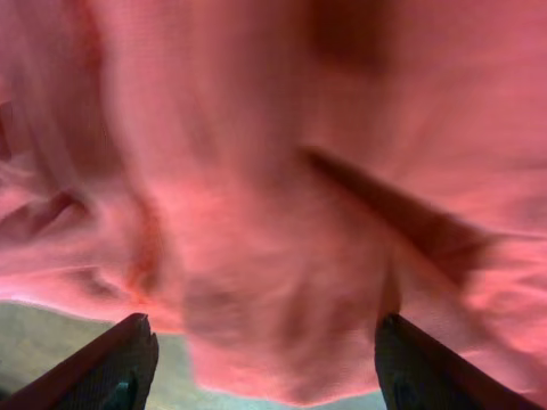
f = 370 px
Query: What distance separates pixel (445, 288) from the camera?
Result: 10.9 centimeters
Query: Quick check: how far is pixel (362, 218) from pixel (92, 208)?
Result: 7.3 centimeters
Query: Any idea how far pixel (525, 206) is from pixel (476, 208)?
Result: 1.1 centimeters
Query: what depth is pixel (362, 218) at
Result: 9.6 centimeters
